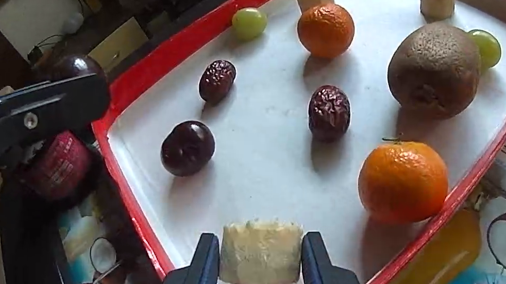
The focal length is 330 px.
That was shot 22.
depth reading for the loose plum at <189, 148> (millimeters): 164
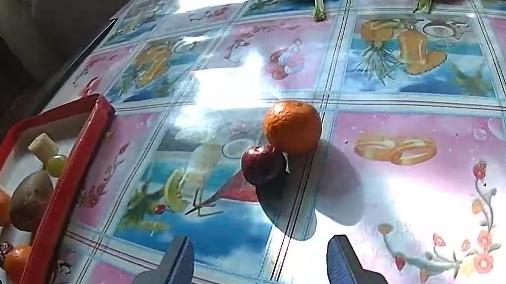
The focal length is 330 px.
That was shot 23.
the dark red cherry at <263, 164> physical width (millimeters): 28
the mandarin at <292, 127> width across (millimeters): 37
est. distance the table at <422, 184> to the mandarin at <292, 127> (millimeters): 86
